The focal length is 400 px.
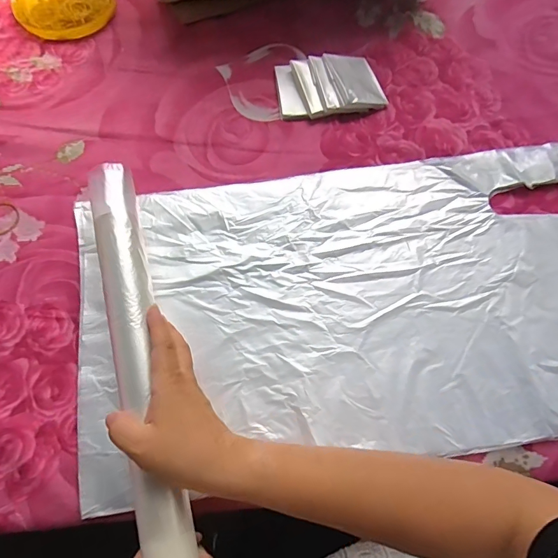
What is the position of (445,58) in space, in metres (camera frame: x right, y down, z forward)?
(0.222, -0.294, 0.532)

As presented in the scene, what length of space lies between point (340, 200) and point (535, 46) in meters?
0.359

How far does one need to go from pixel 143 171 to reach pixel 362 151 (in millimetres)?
260

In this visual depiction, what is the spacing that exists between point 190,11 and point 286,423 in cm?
54.7

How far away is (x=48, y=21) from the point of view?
0.531m

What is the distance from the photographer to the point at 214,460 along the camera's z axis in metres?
0.282

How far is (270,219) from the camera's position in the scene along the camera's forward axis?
1.453 feet

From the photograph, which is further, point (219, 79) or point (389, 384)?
point (219, 79)

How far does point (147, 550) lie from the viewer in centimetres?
29.1

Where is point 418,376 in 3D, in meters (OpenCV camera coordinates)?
(0.137, 0.096, 0.393)

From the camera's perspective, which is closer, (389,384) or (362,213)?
(389,384)

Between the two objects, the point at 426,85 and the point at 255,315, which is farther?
the point at 426,85

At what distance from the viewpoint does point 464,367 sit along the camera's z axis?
15.48 inches

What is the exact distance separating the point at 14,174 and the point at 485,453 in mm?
579

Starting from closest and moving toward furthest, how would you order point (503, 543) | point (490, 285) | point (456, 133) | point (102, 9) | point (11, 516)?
point (503, 543) → point (11, 516) → point (490, 285) → point (456, 133) → point (102, 9)

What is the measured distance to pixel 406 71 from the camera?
52.3cm

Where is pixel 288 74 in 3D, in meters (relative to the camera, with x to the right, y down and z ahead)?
(0.013, -0.261, 0.511)

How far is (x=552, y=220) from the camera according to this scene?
44.5cm

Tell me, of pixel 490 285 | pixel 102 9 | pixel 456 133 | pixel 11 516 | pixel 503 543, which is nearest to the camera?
pixel 503 543

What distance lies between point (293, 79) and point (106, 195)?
11.18 inches

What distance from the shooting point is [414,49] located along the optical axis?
0.531m

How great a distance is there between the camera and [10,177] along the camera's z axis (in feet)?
1.513

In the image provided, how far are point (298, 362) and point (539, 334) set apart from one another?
0.810 ft
